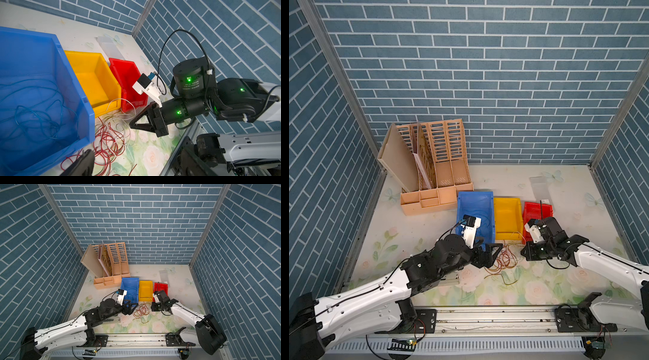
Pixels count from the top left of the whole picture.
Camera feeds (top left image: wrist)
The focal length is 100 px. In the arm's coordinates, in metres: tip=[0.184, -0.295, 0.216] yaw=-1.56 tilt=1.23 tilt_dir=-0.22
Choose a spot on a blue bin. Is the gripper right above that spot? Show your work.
Blue bin: at (85, 109)
Where the gripper would land: (88, 168)
Gap right in the picture ≈ -0.052 m
Gap up in the picture ≈ 0.075 m
Picture right, in the arm's axes = (cos(yaw), sin(yaw)) = (cos(-1.56), sin(-1.56)) = (0.011, -1.000)
Picture up, in the arm's axes = (-sin(yaw), cos(yaw)) = (1.000, 0.011)
Move = gap right × picture right + gap up × picture up = -0.052 × (0.011, -1.000) + 0.075 × (1.000, 0.011) = (0.074, 0.053) m
New position = tip + move = (0.184, -0.295) + (0.074, 0.053) = (0.258, -0.242) m
Length of the move = √(0.074² + 0.053²) = 0.091 m
Lined up (within 0.02 m)? 0.091 ≥ 0.02, so no
